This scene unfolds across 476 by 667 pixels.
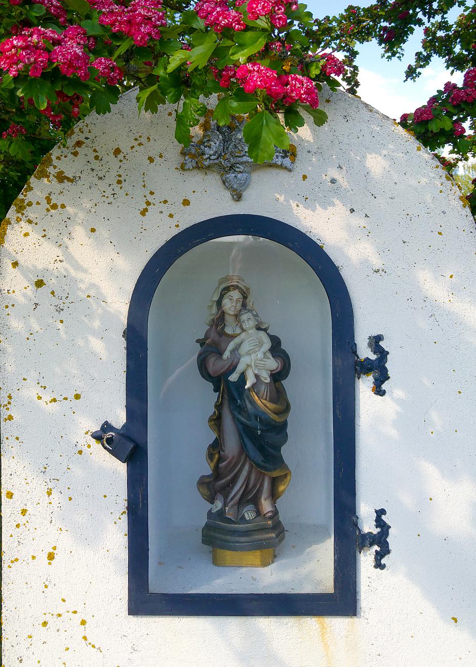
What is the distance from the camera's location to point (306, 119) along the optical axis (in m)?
2.44

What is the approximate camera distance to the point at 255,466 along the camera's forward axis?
268 centimetres

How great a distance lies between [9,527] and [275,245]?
1.73m

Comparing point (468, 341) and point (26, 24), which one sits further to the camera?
point (468, 341)

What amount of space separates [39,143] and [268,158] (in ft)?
7.88

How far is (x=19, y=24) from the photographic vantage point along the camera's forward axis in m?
2.03

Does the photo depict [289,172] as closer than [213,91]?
No

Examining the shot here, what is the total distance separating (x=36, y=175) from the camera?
8.02ft

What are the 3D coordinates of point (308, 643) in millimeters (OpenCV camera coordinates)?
(295, 1294, 2369)

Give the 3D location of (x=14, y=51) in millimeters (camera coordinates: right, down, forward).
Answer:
(-738, -931, 1874)

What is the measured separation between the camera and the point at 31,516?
2.41m

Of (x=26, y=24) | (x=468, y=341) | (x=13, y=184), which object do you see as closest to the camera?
(x=26, y=24)

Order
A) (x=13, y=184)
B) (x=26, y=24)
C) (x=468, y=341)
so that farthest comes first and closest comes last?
(x=13, y=184) > (x=468, y=341) > (x=26, y=24)

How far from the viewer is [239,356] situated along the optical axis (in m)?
2.67

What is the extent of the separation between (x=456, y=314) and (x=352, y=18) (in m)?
2.25

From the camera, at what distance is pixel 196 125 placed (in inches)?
94.4

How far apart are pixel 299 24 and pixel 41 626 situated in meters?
3.26

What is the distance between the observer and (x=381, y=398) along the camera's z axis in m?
2.41

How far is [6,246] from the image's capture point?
2459 millimetres

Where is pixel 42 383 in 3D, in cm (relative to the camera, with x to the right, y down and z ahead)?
(-84, 21, 244)

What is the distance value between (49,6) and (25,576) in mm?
2239

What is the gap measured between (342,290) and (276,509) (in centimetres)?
112

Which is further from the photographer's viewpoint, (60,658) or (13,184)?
(13,184)
